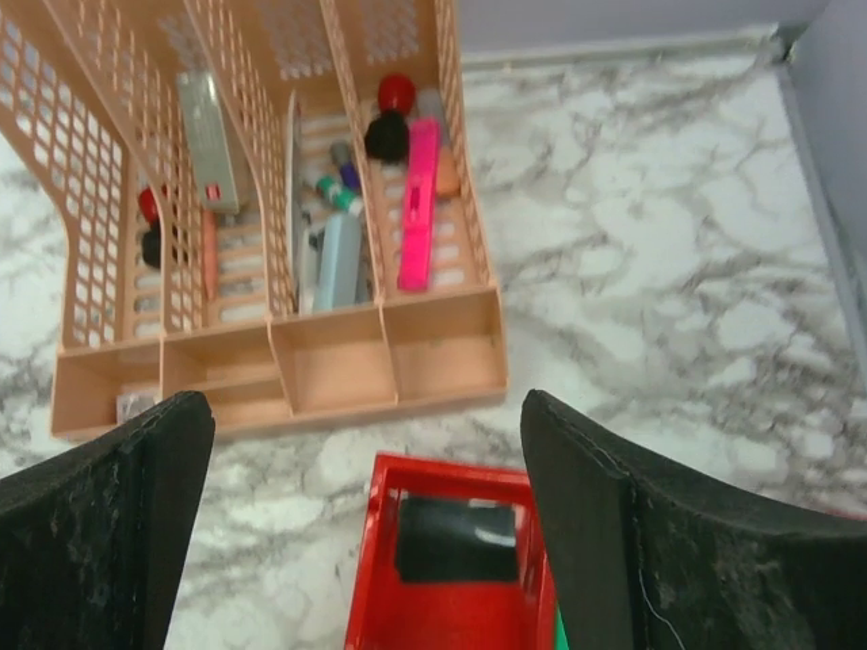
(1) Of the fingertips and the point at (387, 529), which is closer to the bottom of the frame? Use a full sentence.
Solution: The point at (387, 529) is closer to the bottom edge than the fingertips.
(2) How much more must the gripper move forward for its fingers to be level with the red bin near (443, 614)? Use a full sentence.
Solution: The fingertips would draw level with the red bin near (443, 614) after a forward move of 3.0 cm.
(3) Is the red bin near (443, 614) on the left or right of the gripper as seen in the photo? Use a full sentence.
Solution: With respect to the fingers, the red bin near (443, 614) is located on the right.
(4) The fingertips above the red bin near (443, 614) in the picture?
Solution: Yes.
